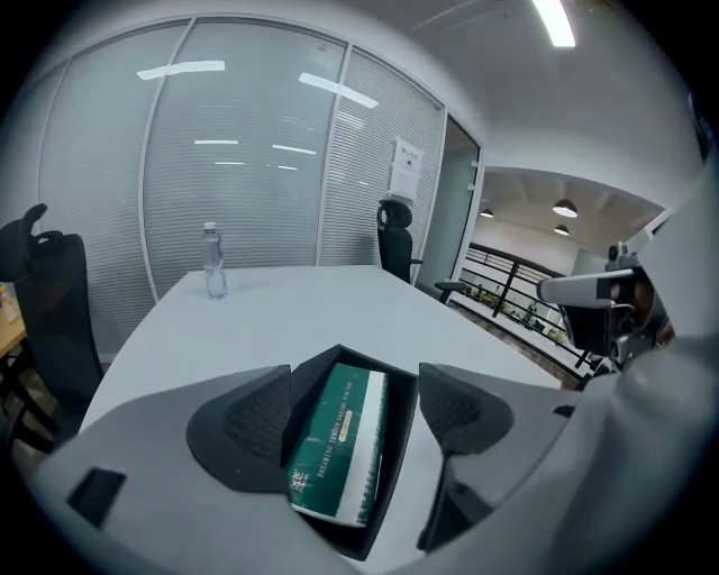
Prompt: Which of the surface at [293, 341] and the surface at [314, 376] is at the front, depth-wise?
Response: The surface at [314, 376]

Prompt: I want to know how far the bottle at [215, 264] is from the surface at [269, 299]. No need to be exact.
Response: 19 cm

Prompt: Length of the straight line joining the surface at [370, 217] and the surface at [223, 197]? No need to be exact.
Response: 98 cm

Prompt: Find the distance between the bottle at [215, 264] and the camera. No need to be exact.
Response: 40 cm

Prompt: i need the depth for the surface at [210, 206]
No need to be exact.
Response: 70 cm

Prompt: In this picture, how far from the camera is the surface at [269, 299]? No need to be exact.
Response: 50 cm

Prompt: What distance is the surface at [370, 217] from the camera at? No need to be exact.
Response: 124 cm

